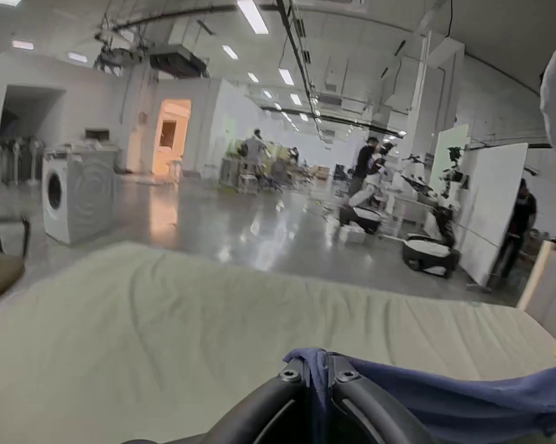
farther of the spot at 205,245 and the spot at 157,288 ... The spot at 205,245
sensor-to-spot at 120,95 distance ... 5.8 metres
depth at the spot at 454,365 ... 0.5 metres
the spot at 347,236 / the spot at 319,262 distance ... 1.0 metres
